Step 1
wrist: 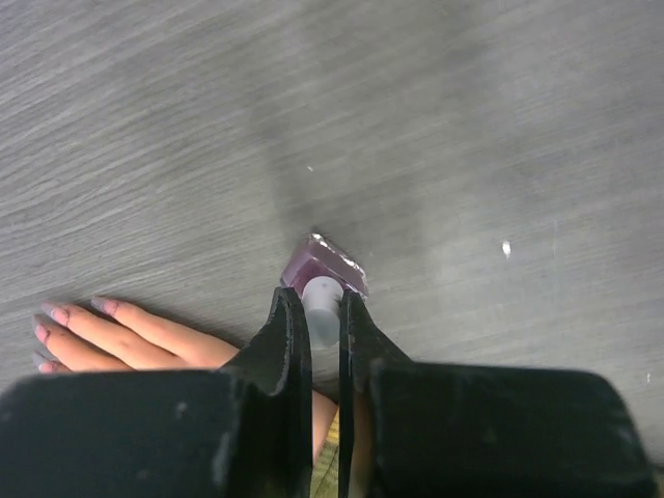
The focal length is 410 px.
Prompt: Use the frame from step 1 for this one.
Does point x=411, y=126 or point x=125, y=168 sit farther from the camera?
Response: I think point x=125, y=168.

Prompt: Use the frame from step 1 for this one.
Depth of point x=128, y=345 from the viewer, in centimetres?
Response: It's roughly 21.3 cm from the lens.

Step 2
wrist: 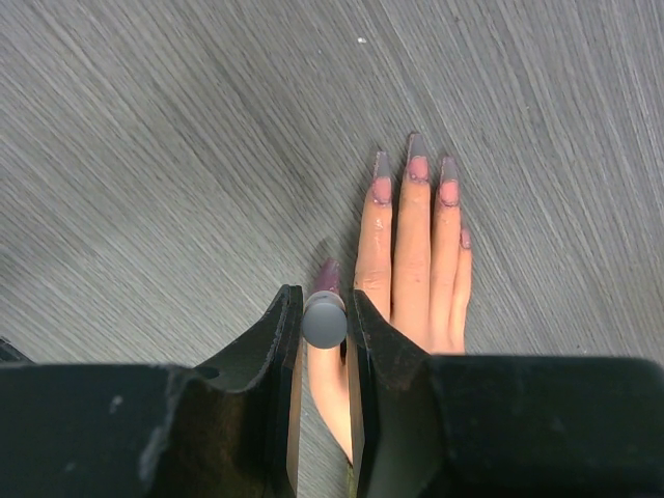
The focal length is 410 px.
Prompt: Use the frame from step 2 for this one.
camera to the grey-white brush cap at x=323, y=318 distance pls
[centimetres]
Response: About 14.2 cm from the camera.

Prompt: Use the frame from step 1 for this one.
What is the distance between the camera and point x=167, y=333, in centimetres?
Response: Maybe 21.2 cm.

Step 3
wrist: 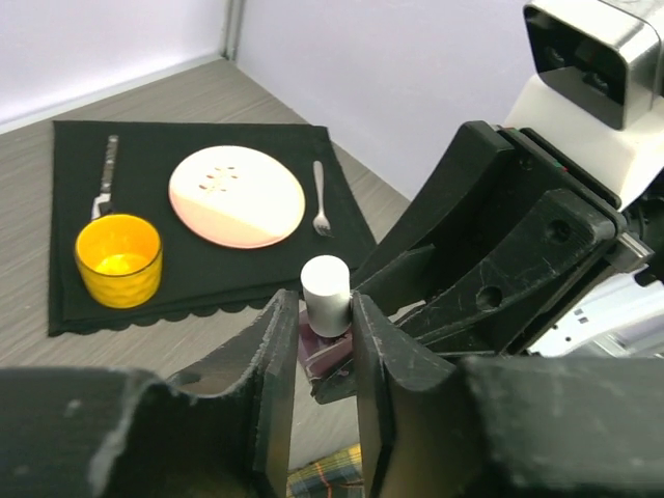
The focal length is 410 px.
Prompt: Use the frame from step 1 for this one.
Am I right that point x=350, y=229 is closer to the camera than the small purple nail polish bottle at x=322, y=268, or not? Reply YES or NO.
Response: NO

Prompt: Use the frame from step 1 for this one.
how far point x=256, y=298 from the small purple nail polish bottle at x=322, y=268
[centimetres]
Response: Around 6.2 cm, point to point.

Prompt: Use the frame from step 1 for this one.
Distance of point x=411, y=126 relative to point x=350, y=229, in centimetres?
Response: Around 5.3 cm.

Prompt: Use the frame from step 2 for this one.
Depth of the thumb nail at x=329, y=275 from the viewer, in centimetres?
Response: Somewhere near 19.9 cm.

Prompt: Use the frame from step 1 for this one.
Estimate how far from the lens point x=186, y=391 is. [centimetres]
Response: Around 3.2 cm.

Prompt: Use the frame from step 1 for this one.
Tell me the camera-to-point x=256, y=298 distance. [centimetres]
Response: About 21.2 cm from the camera.

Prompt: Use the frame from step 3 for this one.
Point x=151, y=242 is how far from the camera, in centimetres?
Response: 49.0 cm, roughly.

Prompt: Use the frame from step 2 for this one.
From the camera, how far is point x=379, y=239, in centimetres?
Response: Looks like 18.7 cm.

